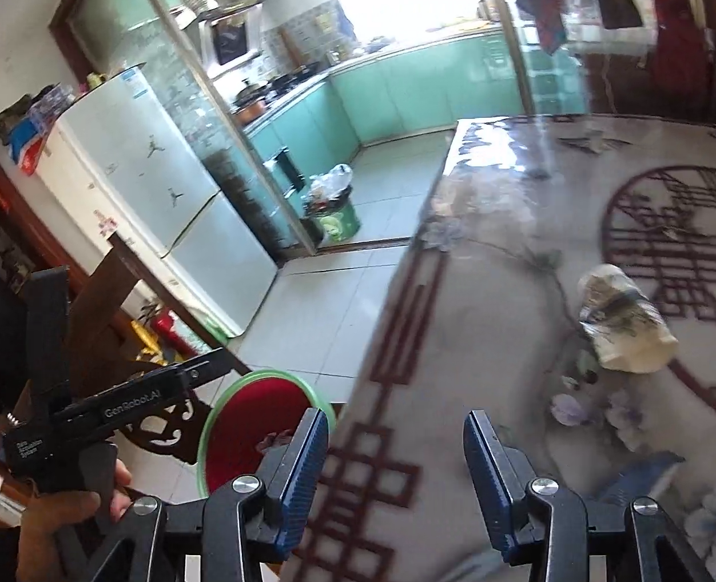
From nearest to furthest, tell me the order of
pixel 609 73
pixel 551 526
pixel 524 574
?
pixel 551 526 → pixel 524 574 → pixel 609 73

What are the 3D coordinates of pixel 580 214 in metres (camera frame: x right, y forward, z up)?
(0.269, 0.365, 0.101)

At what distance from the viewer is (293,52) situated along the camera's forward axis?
2.852 m

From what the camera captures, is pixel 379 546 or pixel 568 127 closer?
pixel 379 546

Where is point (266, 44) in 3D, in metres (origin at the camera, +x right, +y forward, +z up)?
(-0.886, 2.599, 2.281)

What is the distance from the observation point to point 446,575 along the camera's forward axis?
0.604ft

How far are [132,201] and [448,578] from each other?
1.603 meters

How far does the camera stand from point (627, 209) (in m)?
0.339

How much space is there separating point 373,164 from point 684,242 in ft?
8.195

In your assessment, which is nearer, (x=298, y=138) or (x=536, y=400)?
(x=536, y=400)

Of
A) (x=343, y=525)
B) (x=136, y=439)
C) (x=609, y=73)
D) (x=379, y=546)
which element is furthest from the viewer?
(x=609, y=73)

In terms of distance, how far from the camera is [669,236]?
0.284 m

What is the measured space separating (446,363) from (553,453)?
0.128 meters

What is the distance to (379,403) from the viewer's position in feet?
1.026

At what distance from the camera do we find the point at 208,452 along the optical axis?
0.475 meters

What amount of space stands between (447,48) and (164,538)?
2.767 metres

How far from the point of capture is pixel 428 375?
0.312 m

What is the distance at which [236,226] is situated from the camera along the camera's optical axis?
1.782 meters

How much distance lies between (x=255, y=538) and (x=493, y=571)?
209 millimetres

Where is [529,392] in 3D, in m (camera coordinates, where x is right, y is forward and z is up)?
(0.140, 0.257, -0.082)

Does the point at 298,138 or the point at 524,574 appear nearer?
the point at 524,574

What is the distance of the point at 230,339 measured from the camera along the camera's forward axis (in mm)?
1823

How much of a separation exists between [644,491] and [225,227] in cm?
185.1
